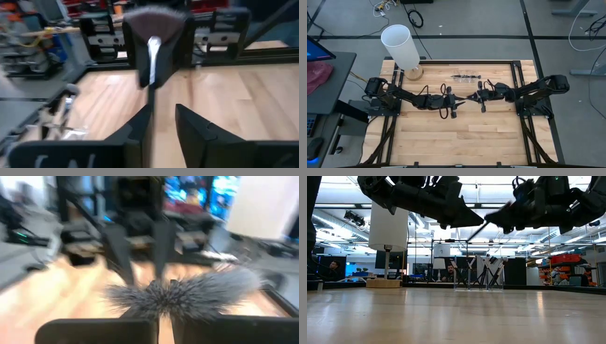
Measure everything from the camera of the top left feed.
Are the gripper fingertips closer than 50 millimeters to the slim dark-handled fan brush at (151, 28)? nope
